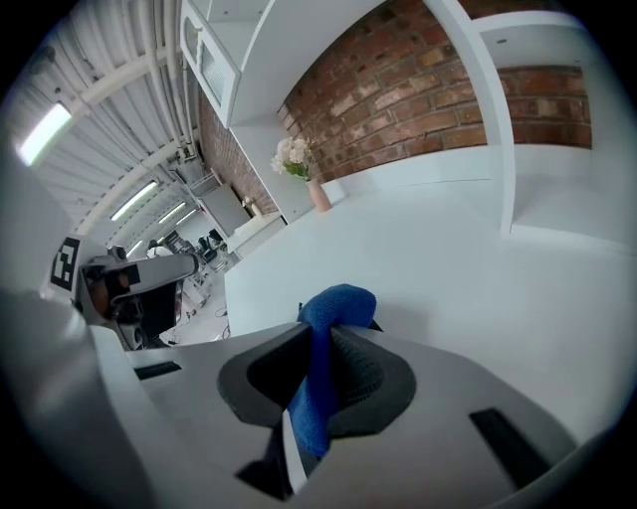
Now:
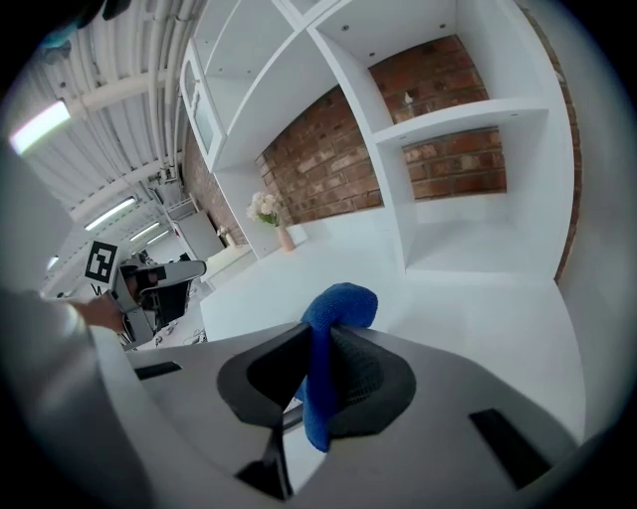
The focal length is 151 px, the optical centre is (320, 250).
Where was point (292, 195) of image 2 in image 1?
[323, 146]
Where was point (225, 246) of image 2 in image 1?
[251, 216]
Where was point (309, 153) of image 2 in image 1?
[344, 91]
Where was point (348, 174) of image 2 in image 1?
[399, 111]
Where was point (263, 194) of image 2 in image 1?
[290, 139]
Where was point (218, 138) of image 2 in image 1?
[230, 79]
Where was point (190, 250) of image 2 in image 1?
[218, 225]
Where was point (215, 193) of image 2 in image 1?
[236, 162]
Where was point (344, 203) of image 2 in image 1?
[393, 149]
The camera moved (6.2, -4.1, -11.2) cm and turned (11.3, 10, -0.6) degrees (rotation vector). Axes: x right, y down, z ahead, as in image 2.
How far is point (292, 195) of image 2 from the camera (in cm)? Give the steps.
Same point in image 1: (323, 146)
Lens distortion: too large to triangulate
Estimated depth ≈ 81.2 cm
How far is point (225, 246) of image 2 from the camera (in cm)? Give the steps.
Same point in image 1: (251, 216)
Lens distortion: too large to triangulate
Estimated depth ≈ 241.1 cm
